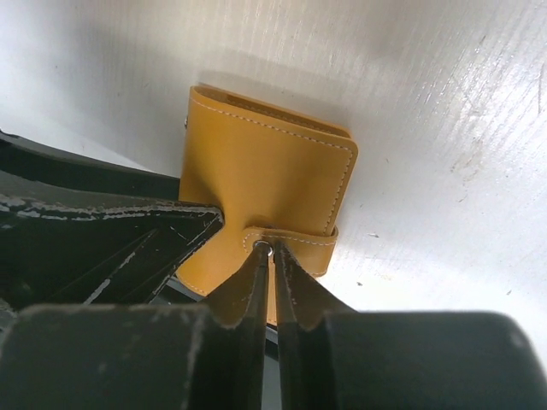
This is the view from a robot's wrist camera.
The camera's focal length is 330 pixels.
Less than 6 centimetres between the lens and the point at (141, 231)? Write 1 for yes and 0 for no.

0

Between the point at (254, 300) and the point at (187, 119), which is at greater depth?

The point at (187, 119).

How far away from the viewer does the point at (476, 67) sit (cm)? A rough figure will do. Don't use digits.

Eleven centimetres.

I want to know how far the point at (141, 231) is from the point at (187, 119). [cm] A rough figure will do. Don't use digits.

Seven centimetres.

Figure out whether the point at (85, 277) or the point at (128, 165) is nearer the camera.

The point at (85, 277).

What's the z-distance of the point at (178, 265) from the camera (cm)? A rough figure will do. Don't use digits.

Thirteen centimetres.

